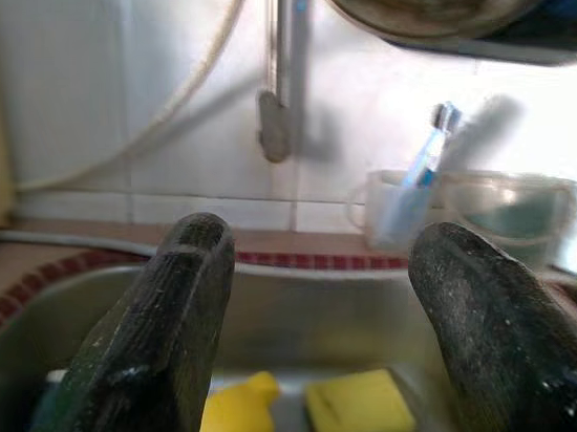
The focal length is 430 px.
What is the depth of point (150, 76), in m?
0.446
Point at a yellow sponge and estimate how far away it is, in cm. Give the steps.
Position in the image: (357, 410)
Edge pixels: (311, 418), (404, 402)
Apparent size = sqrt((404 - 311)**2 + (418 - 402)**2) = 94 px
Actual size ~ 9.6 cm
Depth = focal length * actual size / apparent size = 430 * 9.6 / 94 = 43.9 cm
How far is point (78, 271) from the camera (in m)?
0.396
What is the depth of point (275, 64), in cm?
42.0
